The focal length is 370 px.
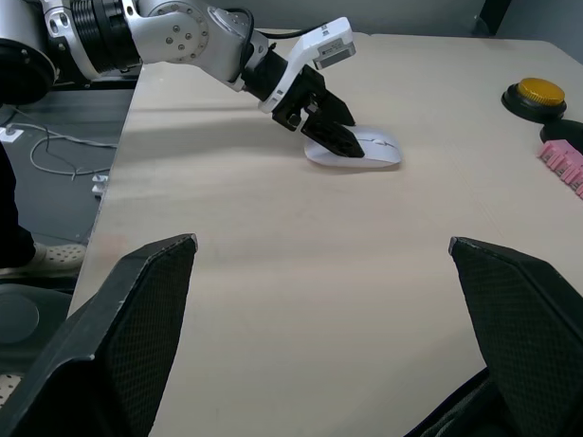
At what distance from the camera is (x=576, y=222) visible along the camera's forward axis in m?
0.371

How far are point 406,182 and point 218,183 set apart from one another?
7.47 inches

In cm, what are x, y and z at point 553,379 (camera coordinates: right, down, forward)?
(4.6, 2.8, 6.6)

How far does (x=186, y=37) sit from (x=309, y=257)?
0.209 meters

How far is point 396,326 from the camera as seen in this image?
10.68 inches

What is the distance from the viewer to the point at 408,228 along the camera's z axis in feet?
1.116

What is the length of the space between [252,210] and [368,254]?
0.108 meters

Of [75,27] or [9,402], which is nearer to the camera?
[9,402]

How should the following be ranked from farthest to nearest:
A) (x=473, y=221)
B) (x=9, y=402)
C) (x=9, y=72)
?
(x=473, y=221)
(x=9, y=72)
(x=9, y=402)

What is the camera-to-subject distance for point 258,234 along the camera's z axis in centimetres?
31.8

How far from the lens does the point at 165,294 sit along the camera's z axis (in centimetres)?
8.0

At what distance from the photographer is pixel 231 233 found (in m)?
0.316

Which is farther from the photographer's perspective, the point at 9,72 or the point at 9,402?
the point at 9,72

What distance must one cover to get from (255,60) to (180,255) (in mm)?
292

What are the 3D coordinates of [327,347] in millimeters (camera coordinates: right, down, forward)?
(24, 88, 256)

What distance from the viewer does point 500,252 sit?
0.276ft

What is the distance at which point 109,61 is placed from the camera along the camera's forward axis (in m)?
0.304

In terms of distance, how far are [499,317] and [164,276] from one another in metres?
0.074

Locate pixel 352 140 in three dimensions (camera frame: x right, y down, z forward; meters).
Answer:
(0.062, -0.080, 0.383)

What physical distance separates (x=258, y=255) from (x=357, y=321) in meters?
0.093

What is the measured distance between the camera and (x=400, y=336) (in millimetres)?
266

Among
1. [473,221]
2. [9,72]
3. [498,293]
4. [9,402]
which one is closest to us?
[9,402]

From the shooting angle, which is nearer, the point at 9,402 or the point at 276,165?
the point at 9,402
